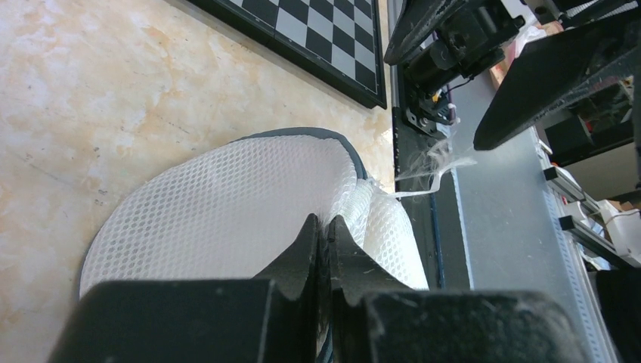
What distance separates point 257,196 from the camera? 189 mm
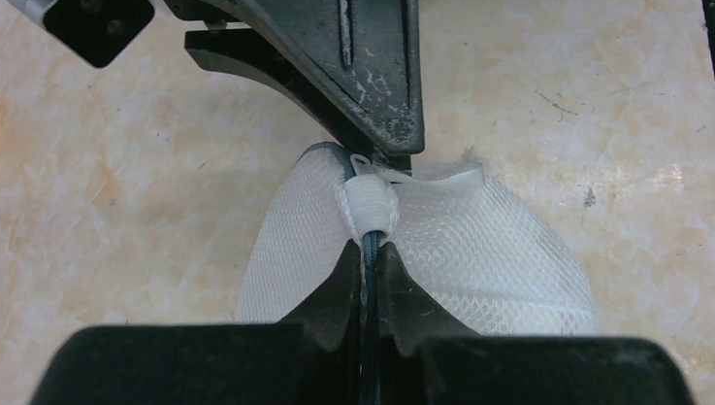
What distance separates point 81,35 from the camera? 183 mm
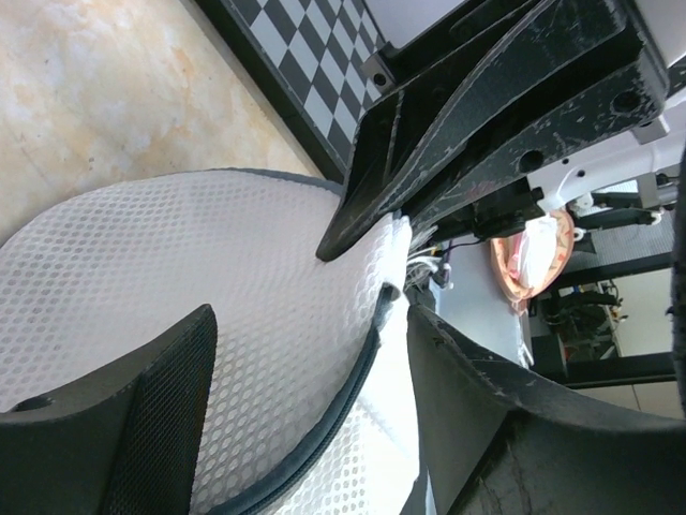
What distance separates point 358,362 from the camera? 132 mm
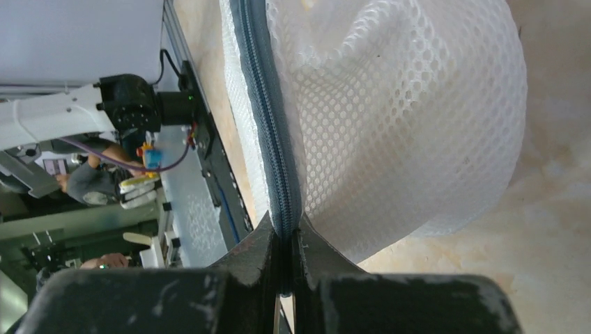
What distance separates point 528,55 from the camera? 134 mm
